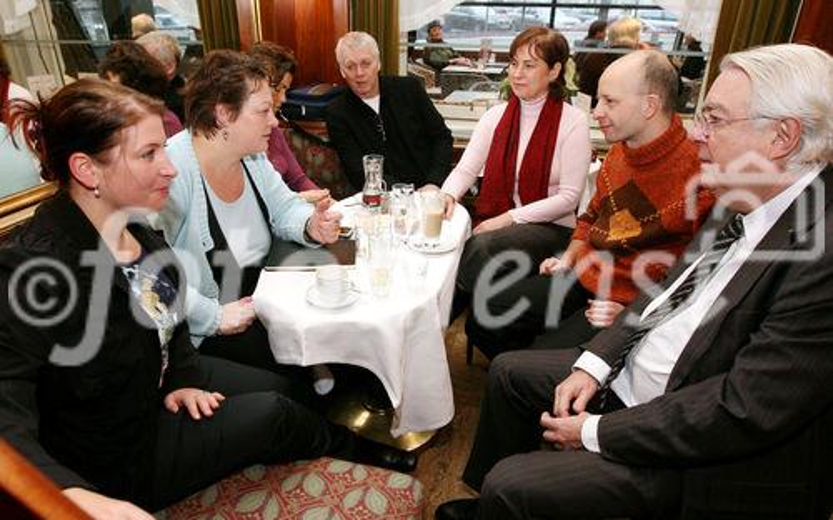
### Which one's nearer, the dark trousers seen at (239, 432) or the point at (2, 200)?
The dark trousers seen at (239, 432).

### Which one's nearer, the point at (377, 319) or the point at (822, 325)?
The point at (822, 325).

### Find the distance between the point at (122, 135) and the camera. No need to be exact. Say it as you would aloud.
One hundred thirty-four centimetres.

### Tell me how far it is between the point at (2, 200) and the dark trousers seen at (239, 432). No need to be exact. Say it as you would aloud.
Ninety-nine centimetres.

